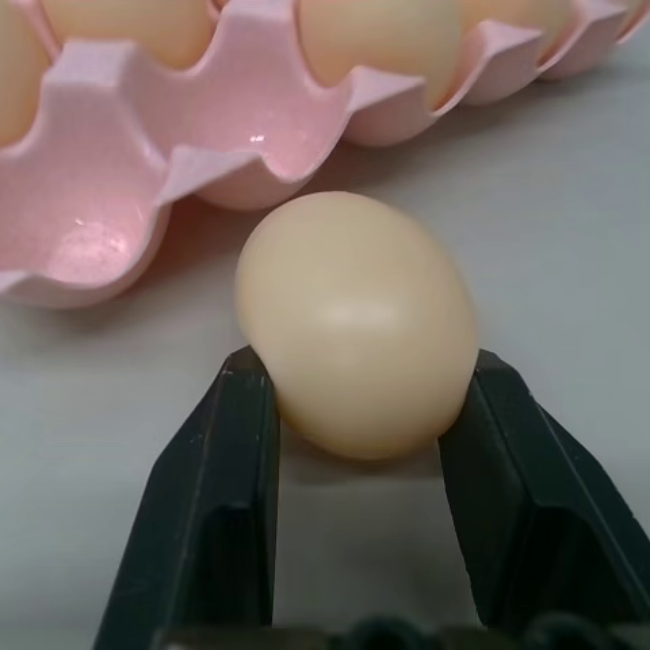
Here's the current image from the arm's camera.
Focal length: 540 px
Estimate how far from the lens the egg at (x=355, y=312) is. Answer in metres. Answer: ~0.08 metres
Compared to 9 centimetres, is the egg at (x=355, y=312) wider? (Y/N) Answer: N
